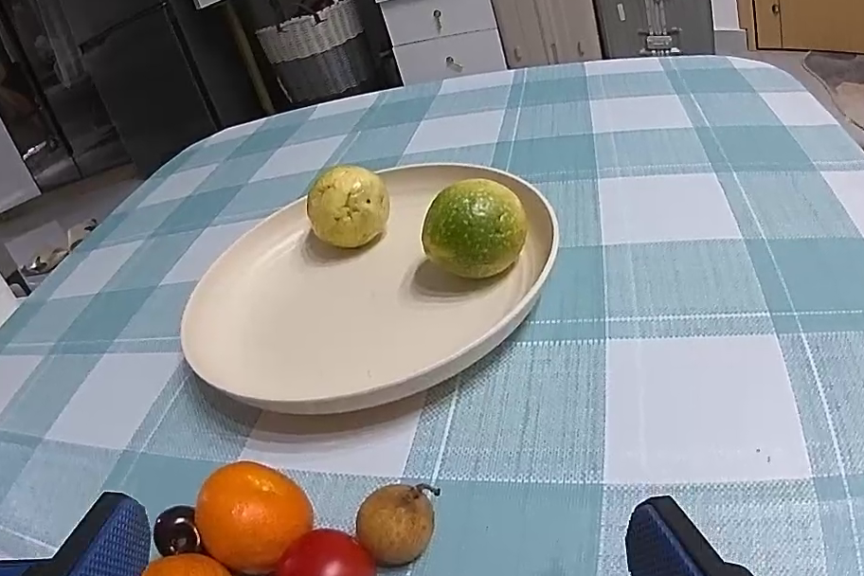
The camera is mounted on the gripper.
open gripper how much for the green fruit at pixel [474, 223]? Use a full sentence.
A gripper closing on the green fruit at pixel [474, 223] needs an opening of about 4.6 cm.
